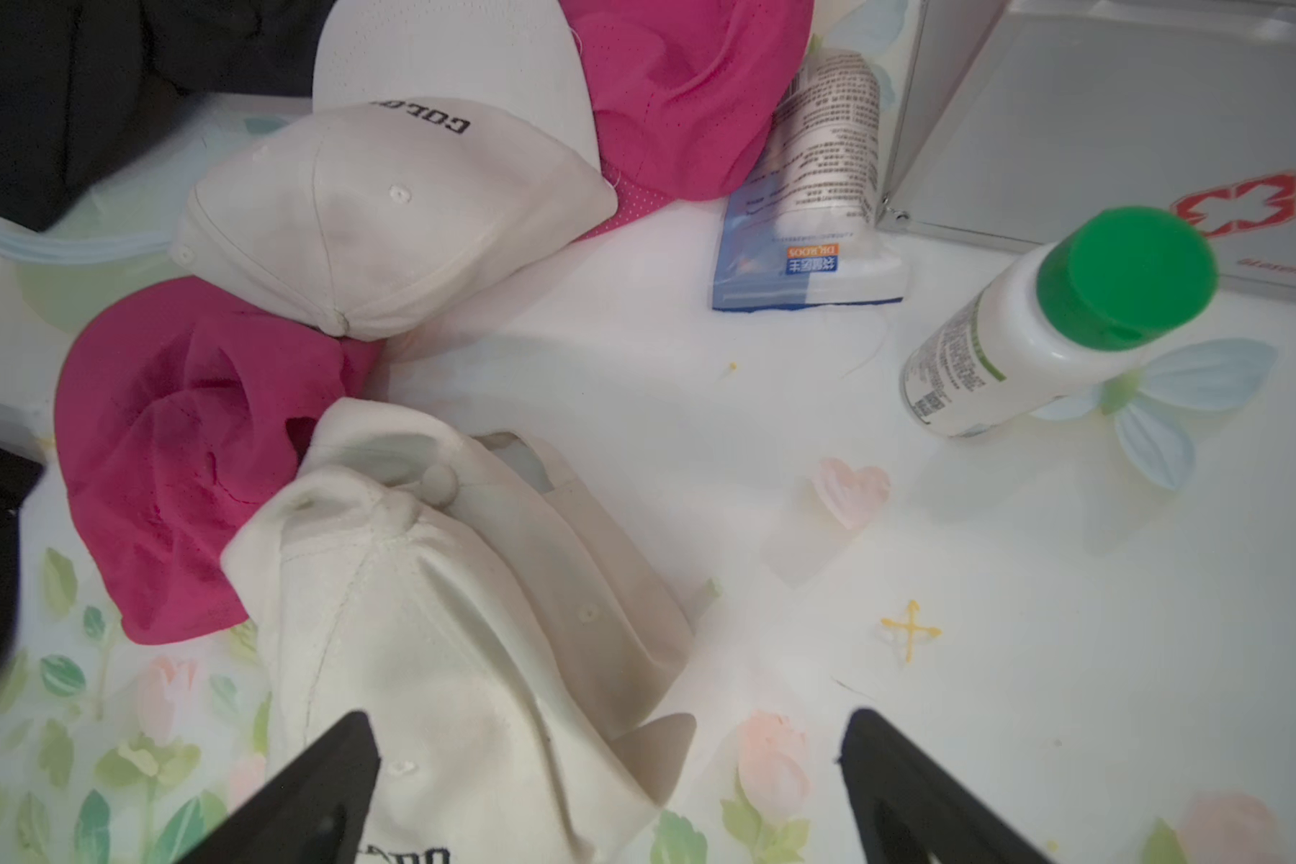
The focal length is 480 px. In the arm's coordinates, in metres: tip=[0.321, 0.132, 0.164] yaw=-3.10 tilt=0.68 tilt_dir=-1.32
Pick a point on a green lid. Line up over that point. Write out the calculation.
Green lid: pixel (1127, 280)
Spot straight below the gripper: (662, 624)
Offset right in the picture ≈ 0.151 m
Offset up in the picture ≈ 0.111 m
Picture right, in the arm's axes = (cos(yaw), sin(yaw)) = (cos(-3.10), sin(-3.10)) = (-0.999, -0.042)
Picture up, in the arm's axes = (-sin(yaw), cos(yaw)) = (0.042, -0.999)
Move = offset right × picture right + offset up × picture up = 0.151 × (-0.999, -0.042) + 0.111 × (0.042, -0.999) = (-0.146, -0.117) m
Goal = tip + move = (0.321, 0.132) + (-0.146, -0.117) = (0.175, 0.015) m
Distance to move = √((-0.146)² + (-0.117)²) = 0.187 m
Lined up to begin with (within 0.02 m)? 0.187 ≥ 0.02, so no
